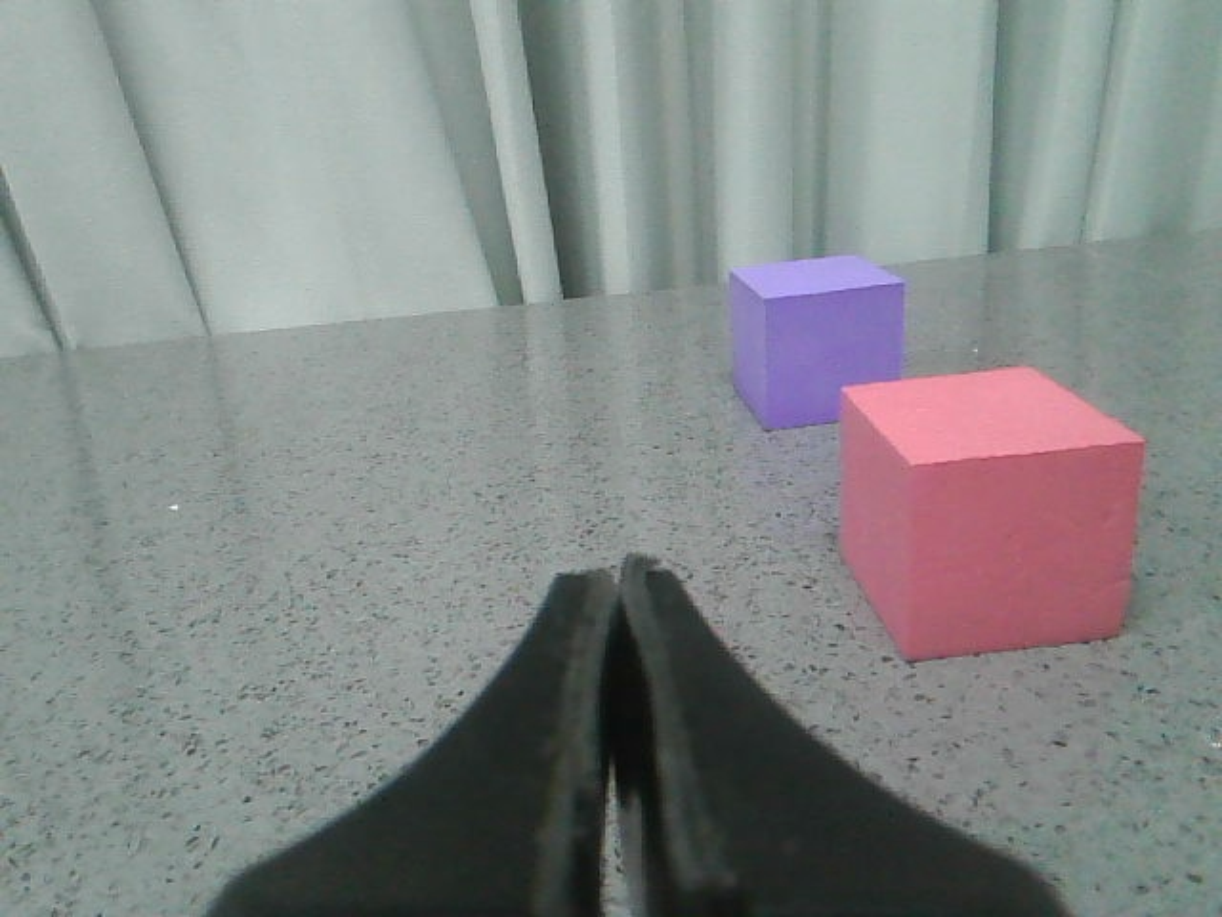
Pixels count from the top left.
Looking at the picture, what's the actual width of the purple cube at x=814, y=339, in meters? 0.080 meters
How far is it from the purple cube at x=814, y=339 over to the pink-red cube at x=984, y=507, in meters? 0.166 meters
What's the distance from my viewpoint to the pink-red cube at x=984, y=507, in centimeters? 23.7 centimeters
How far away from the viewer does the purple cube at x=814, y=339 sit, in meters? 0.393 meters
